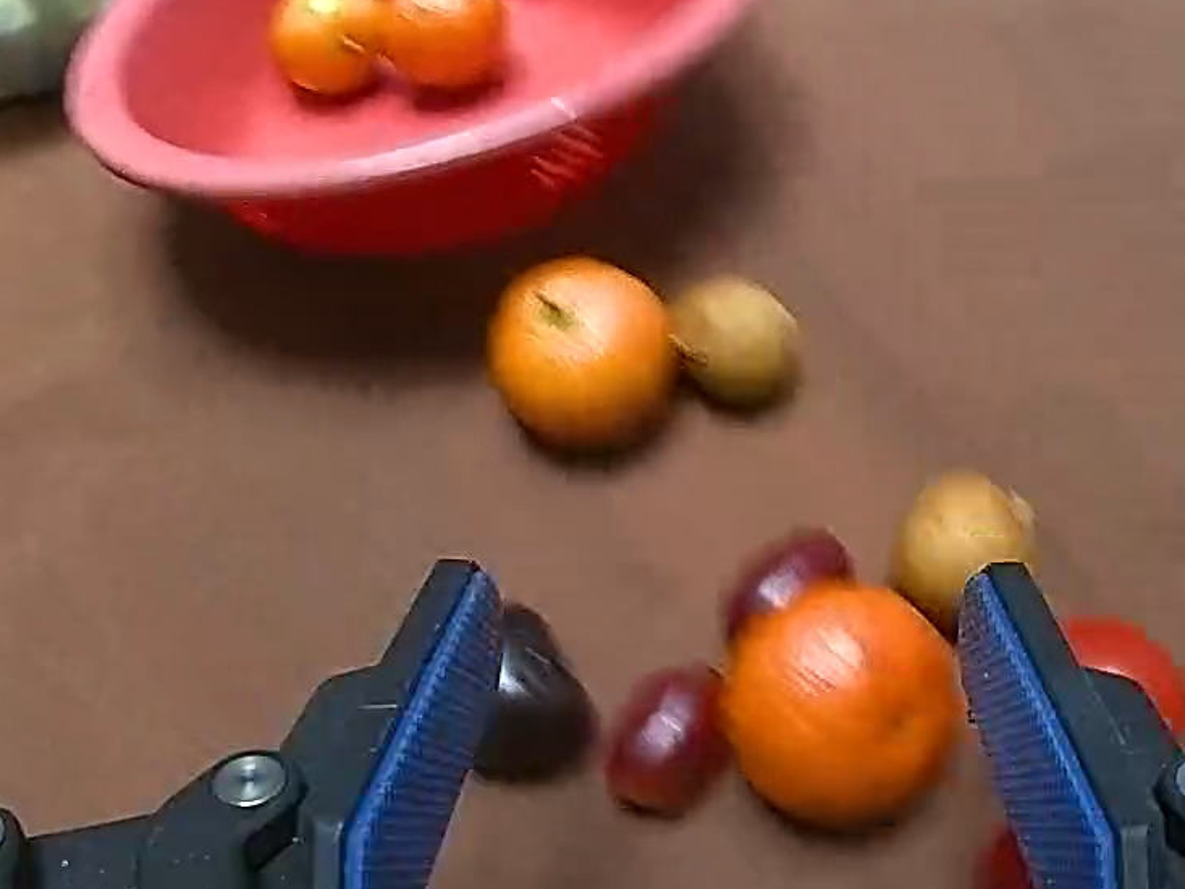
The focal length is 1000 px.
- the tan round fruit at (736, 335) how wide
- 0.026 m
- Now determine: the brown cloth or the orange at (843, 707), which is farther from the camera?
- the brown cloth
